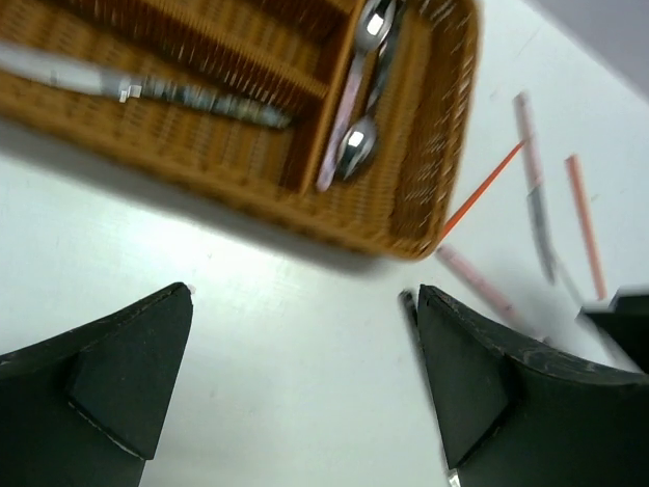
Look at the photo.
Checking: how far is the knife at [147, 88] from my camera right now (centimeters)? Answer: 29.7 cm
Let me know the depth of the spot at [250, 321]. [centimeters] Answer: 32.2 cm
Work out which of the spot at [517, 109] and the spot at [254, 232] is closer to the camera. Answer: the spot at [254, 232]
